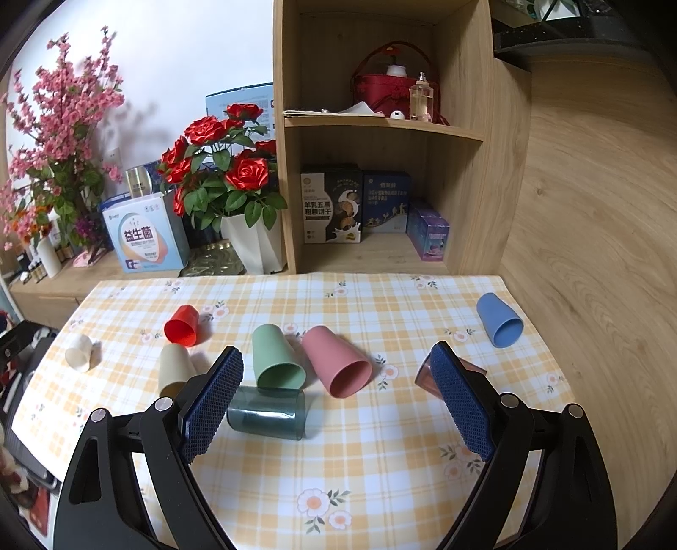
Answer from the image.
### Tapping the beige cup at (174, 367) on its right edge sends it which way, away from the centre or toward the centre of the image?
Away from the centre

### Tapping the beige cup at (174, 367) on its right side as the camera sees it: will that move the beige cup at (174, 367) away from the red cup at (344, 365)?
Yes

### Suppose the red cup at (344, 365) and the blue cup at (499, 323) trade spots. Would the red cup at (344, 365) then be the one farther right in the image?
Yes

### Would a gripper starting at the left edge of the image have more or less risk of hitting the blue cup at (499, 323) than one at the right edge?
Less

